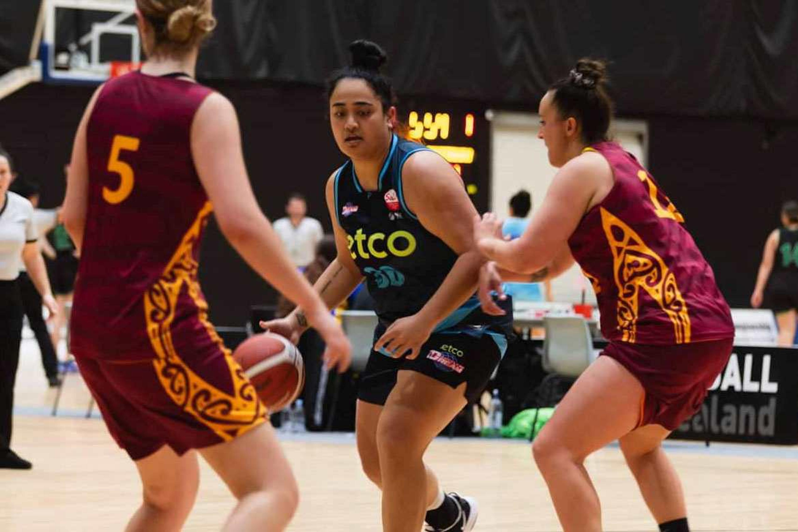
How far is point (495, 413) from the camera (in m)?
20.64
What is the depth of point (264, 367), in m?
6.90
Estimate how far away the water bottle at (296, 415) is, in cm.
2134.4
